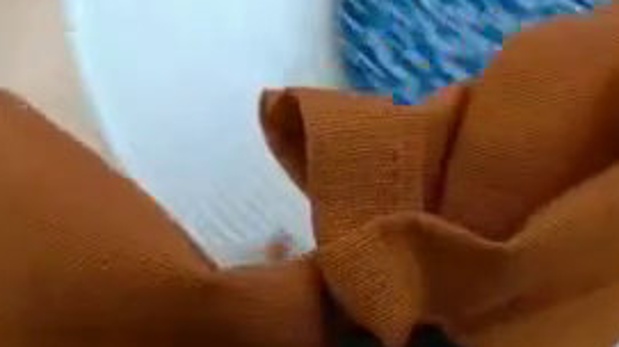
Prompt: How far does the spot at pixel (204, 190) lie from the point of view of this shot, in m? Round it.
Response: 0.31 m.

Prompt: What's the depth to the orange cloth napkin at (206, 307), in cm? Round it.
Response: 11 cm.

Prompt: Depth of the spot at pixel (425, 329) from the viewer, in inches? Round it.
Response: 4 in.

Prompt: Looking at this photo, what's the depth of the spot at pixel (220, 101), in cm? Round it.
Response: 32 cm.

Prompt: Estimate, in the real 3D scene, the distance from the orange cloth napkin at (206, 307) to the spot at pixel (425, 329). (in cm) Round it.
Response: 3 cm.

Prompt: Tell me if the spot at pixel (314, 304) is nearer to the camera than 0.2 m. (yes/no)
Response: Yes.

